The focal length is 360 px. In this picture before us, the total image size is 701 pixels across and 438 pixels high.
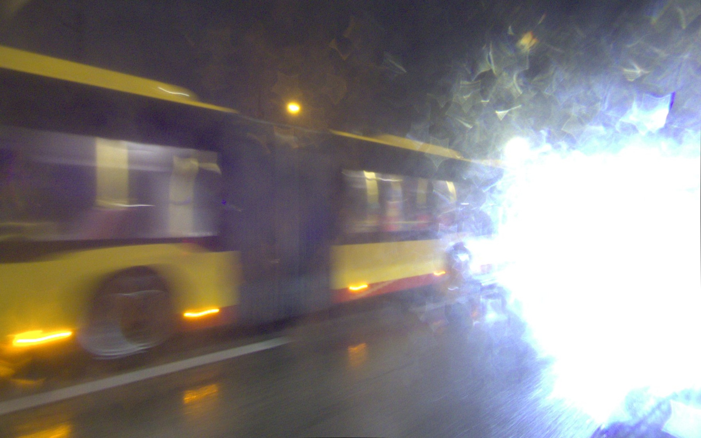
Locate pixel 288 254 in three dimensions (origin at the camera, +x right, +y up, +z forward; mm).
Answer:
(-778, -512, 4901)

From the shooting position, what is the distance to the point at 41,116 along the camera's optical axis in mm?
3274

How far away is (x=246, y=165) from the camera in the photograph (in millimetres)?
4603

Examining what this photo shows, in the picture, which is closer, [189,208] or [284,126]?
[189,208]

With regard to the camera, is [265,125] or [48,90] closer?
[48,90]

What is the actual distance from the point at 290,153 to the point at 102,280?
261 centimetres

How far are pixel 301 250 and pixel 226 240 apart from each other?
109 cm

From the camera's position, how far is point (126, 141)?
3.75 metres

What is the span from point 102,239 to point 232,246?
4.27 ft

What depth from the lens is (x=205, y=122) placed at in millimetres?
4094

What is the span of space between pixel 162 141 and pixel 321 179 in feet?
7.02

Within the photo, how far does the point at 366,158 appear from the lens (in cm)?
576

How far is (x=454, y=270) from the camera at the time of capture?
7.91m

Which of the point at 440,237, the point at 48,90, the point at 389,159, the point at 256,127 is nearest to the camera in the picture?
the point at 48,90

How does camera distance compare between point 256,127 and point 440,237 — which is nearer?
point 256,127

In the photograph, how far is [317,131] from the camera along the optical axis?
527 cm

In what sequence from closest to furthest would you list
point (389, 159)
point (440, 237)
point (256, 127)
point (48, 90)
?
point (48, 90) < point (256, 127) < point (389, 159) < point (440, 237)

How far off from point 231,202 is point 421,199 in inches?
147

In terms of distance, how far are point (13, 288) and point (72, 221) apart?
68 centimetres

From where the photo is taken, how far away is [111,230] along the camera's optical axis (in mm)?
3559

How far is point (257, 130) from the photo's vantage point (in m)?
4.66

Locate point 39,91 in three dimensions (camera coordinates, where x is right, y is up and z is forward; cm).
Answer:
(-275, 106, 325)

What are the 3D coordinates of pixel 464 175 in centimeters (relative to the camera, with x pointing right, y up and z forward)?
(257, 81, 784)
